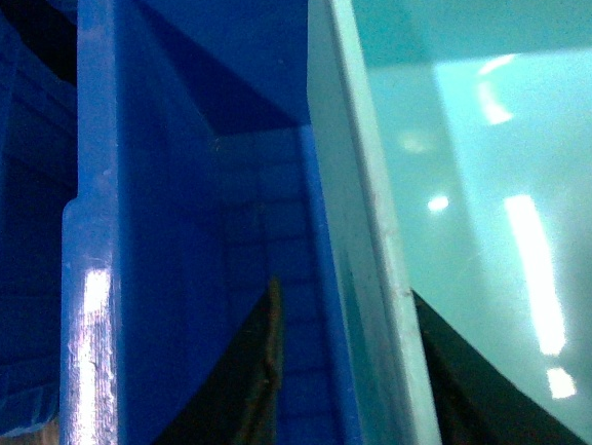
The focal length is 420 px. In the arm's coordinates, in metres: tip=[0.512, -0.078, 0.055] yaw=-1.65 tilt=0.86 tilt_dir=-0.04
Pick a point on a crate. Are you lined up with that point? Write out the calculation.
Crate: pixel (18, 121)
Spot straight below the gripper: (331, 331)
Gap right in the image ≈ -0.281 m
Gap up in the image ≈ 0.197 m
Image right, in the arm's axes = (cos(yaw), sin(yaw)) = (cos(-1.65), sin(-1.65)) = (-0.079, -0.997)
Image up, in the arm's axes = (-sin(yaw), cos(yaw)) = (0.997, -0.079)
Move = gap right × image right + gap up × image up = -0.281 × (-0.079, -0.997) + 0.197 × (0.997, -0.079) = (0.219, 0.265) m
Target = tip + move = (0.512, -0.078) + (0.219, 0.265) = (0.731, 0.187) m
Length of the move = √(0.219² + 0.265²) = 0.344 m
Lined up (within 0.02 m)? 0.344 ≥ 0.02, so no
